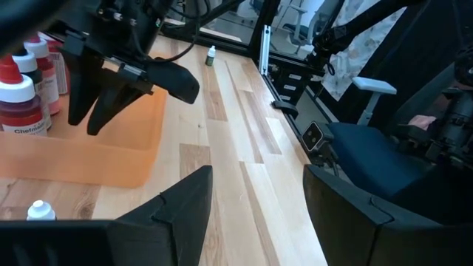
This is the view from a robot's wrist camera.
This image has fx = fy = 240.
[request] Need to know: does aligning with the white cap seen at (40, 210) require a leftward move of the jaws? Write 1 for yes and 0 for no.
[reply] 1
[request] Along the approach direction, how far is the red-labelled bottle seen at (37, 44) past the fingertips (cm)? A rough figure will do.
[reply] 18 centimeters.
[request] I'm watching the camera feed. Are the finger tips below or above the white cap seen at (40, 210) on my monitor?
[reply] Above.
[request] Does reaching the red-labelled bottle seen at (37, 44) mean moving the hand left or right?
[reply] Left.
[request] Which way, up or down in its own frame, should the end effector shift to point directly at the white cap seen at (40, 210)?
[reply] Down.
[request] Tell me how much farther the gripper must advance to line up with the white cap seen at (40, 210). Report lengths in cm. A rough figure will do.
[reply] 6 centimeters.
